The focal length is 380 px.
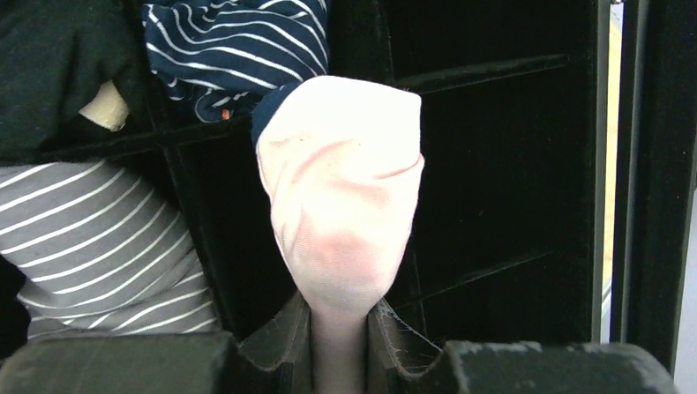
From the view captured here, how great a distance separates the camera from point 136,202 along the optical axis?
131 millimetres

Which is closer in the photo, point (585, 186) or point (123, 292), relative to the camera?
point (123, 292)

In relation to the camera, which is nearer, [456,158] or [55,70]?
[55,70]

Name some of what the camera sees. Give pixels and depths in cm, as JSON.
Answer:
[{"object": "compartment box", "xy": [495, 71], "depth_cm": 14.1}, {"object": "underwear", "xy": [344, 196], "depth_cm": 11.5}, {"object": "navy striped cloth", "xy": [230, 38], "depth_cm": 11.2}, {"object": "dark cloth", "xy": [37, 54], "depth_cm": 10.0}, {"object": "grey-striped roll", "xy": [97, 249], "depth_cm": 12.1}]

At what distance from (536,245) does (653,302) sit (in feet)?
0.167

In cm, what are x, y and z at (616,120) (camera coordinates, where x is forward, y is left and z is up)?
(15.0, -10.5, 3.0)

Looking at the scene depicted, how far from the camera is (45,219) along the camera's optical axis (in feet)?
0.369

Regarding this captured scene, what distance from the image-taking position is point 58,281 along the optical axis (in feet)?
0.398

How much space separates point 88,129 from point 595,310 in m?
0.215

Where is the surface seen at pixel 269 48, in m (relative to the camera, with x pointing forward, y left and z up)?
(0.113, 0.023, 0.044)

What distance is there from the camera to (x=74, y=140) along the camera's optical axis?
0.376 feet

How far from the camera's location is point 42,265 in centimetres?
11.8

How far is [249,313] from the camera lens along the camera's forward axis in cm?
15.6

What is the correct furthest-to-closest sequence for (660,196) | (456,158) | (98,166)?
(456,158), (660,196), (98,166)

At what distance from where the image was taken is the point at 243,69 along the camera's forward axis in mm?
112

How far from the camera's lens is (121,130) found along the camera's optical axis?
12.5 centimetres

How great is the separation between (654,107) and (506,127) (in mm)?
61

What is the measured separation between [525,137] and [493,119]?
0.021 m
